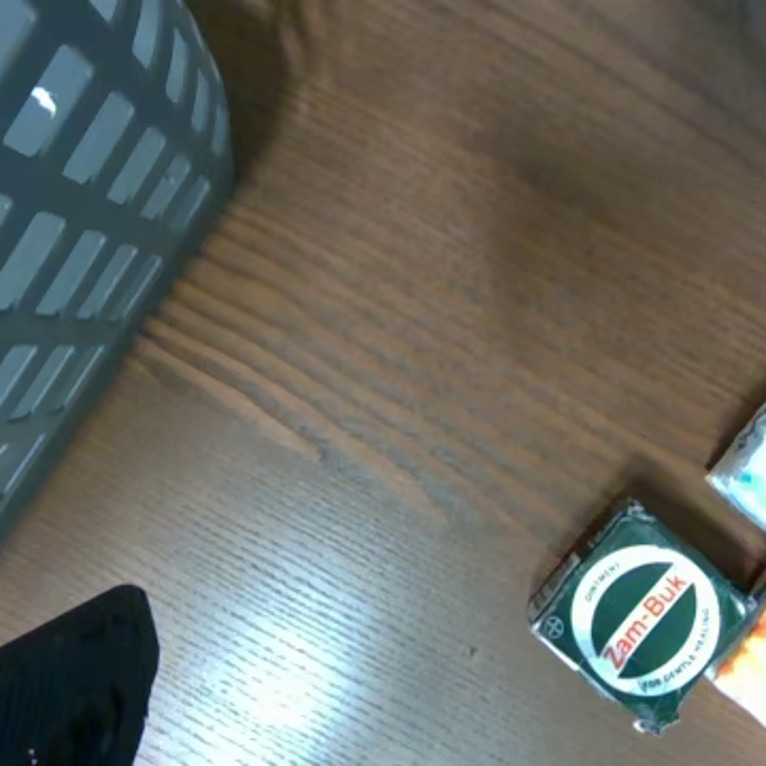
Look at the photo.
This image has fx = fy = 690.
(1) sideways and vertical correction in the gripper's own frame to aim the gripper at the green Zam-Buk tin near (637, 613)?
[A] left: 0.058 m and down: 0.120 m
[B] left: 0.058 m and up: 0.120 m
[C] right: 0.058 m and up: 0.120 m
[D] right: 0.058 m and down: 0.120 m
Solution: [D] right: 0.058 m and down: 0.120 m
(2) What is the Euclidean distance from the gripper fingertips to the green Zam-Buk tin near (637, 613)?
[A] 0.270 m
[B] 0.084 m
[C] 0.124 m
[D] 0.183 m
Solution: [D] 0.183 m
